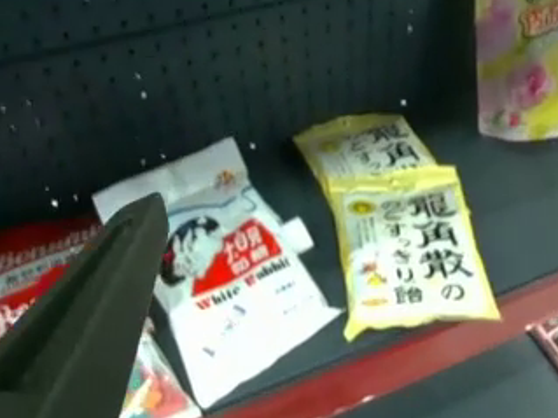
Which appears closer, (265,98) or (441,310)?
(441,310)

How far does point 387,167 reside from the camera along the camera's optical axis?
23.41 inches

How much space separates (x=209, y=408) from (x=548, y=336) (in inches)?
25.07

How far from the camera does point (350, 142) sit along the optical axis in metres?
0.630

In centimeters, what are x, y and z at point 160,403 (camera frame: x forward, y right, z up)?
(43.9, -8.8, -14.8)

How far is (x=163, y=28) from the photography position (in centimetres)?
54.3

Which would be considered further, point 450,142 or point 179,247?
point 450,142

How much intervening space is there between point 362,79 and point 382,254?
236 millimetres

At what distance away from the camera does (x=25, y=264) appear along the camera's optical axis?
55.0 centimetres

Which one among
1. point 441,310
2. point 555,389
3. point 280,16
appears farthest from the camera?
point 555,389

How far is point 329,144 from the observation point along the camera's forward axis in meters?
0.633

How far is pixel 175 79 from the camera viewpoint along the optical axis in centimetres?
57.7

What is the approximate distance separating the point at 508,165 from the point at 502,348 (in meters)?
0.381

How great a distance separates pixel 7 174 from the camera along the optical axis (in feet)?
1.909

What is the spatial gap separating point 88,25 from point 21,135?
12.3 centimetres

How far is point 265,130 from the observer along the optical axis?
648 millimetres

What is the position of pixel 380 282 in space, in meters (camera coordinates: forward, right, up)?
(0.482, 0.087, -0.064)

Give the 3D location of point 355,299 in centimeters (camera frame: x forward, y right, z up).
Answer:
(47.6, 6.5, -7.8)

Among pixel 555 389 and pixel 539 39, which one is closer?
pixel 539 39

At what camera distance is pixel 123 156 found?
2.007ft

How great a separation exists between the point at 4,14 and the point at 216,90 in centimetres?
18.9

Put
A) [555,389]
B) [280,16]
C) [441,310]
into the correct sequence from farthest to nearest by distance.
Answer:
[555,389]
[280,16]
[441,310]

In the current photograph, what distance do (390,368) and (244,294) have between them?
5.42 inches
